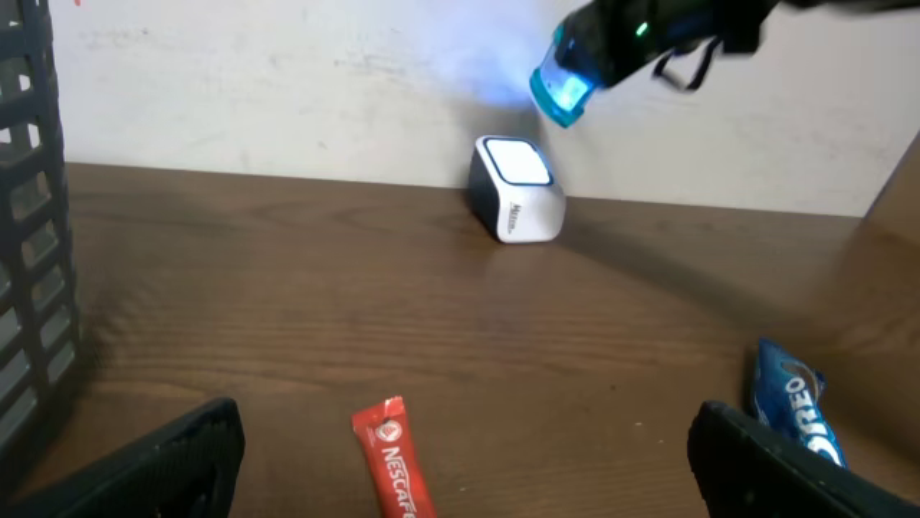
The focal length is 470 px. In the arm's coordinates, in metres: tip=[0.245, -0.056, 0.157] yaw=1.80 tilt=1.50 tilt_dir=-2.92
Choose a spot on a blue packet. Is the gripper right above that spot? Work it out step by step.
Blue packet: pixel (791, 386)
Spot straight below the gripper: below the image
Offset right in the image: about 0.260 m
Offset up in the image: about 0.176 m
Image right, in the arm's axes = (cos(yaw), sin(yaw)) = (cos(1.80), sin(1.80)) = (-0.227, 0.974)
Image up, in the arm's axes = (-sin(yaw), cos(yaw)) = (-0.974, -0.227)
Move = offset right * image right + offset up * image up = 0.260 * (-0.227, 0.974) + 0.176 * (-0.974, -0.227) = (-0.230, 0.213) m
Goal = tip + move = (0.245, -0.056) + (-0.230, 0.213) = (0.015, 0.157) m
Distance to move = sqrt((-0.230)^2 + 0.213^2) = 0.313 m
Lined up (within 0.02 m)? 0.313 >= 0.02, so no
